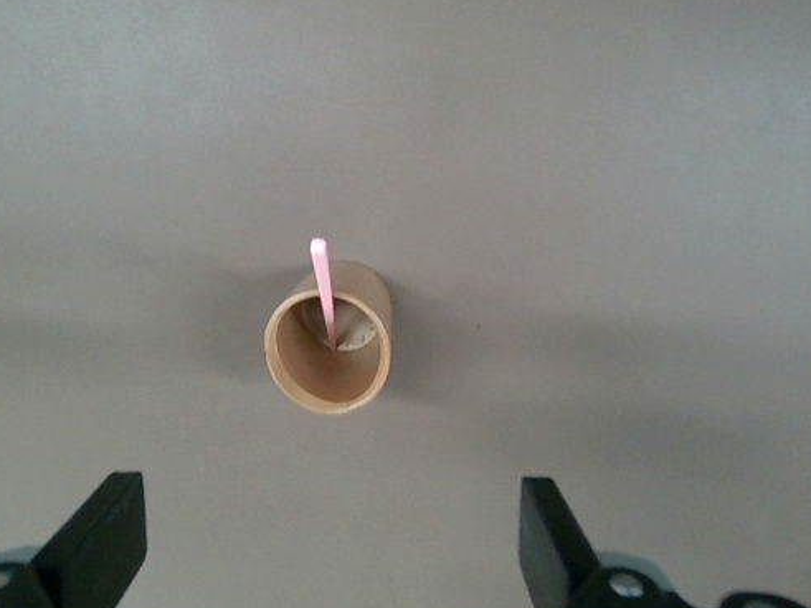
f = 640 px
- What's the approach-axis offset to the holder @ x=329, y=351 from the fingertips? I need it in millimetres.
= 348
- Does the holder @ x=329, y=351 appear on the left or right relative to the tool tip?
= left
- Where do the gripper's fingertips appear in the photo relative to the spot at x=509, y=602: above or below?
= above
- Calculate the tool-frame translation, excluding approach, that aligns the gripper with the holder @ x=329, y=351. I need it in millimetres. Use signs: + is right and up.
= -27, -55
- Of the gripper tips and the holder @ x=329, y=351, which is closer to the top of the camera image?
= the holder @ x=329, y=351
